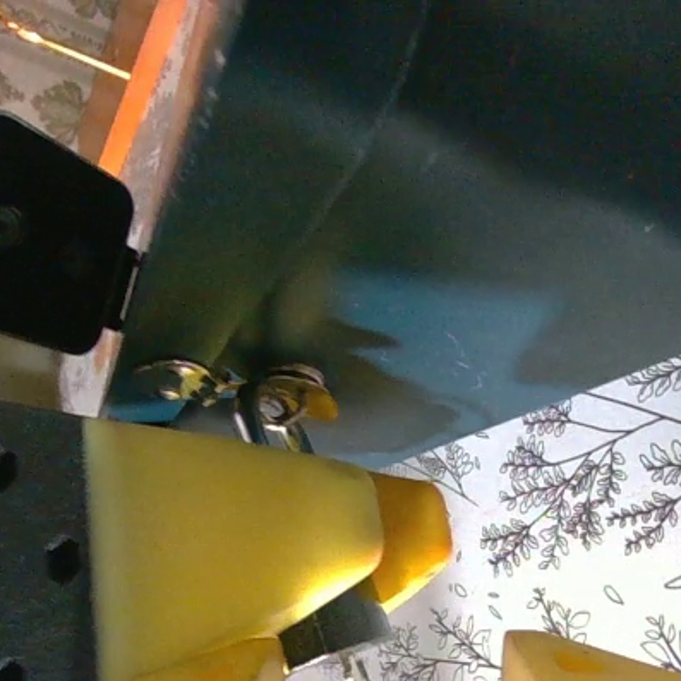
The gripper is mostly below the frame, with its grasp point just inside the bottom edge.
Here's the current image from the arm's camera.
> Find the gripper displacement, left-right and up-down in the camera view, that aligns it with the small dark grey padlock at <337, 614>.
Left 0.8 centimetres, up 0.2 centimetres.
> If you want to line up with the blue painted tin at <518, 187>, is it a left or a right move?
Right.
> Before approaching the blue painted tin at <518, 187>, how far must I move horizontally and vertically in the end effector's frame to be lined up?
Right 1.3 centimetres, up 6.3 centimetres.
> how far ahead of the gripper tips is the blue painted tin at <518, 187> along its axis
0.5 centimetres.
